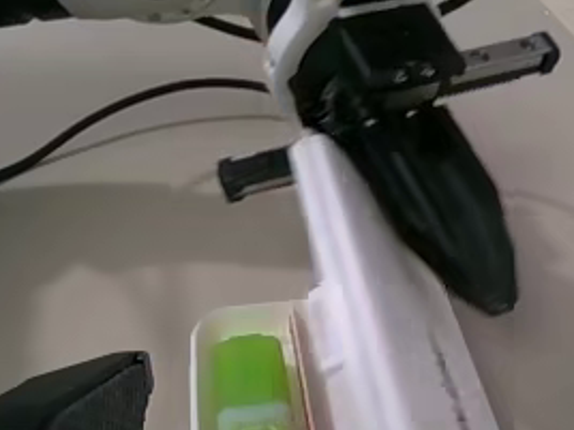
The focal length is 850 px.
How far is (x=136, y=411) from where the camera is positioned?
98 millimetres

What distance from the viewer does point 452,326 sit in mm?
255

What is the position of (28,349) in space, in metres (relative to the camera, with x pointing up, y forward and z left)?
(-0.051, 0.320, 0.096)

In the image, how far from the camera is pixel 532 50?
283 millimetres

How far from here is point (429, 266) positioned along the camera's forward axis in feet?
0.877

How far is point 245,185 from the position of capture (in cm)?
29.3

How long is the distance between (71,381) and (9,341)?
0.844 feet

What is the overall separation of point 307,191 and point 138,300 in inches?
4.63

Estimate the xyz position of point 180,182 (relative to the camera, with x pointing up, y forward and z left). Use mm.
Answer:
(14, 409, 49)

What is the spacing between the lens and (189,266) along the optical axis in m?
0.358

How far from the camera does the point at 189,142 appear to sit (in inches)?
17.20

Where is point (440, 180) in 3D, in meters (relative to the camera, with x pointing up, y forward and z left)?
(0.010, 0.267, -0.048)

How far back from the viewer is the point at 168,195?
40.2 cm

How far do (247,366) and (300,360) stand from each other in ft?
0.059

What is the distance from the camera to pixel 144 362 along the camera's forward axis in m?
0.102
